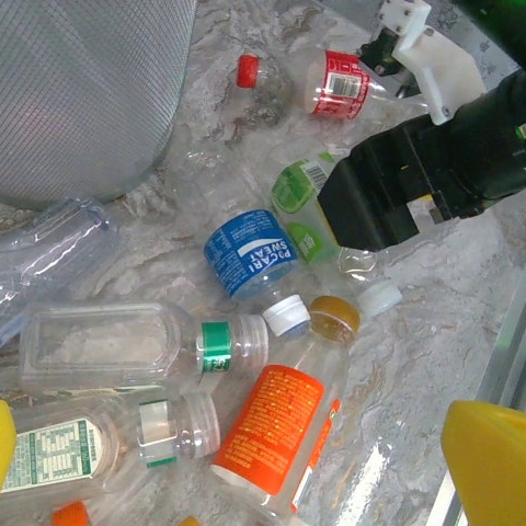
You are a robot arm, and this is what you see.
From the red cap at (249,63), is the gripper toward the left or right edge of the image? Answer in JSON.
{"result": "left"}
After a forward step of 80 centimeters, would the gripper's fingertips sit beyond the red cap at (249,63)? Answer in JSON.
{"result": true}
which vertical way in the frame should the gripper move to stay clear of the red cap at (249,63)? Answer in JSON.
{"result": "down"}
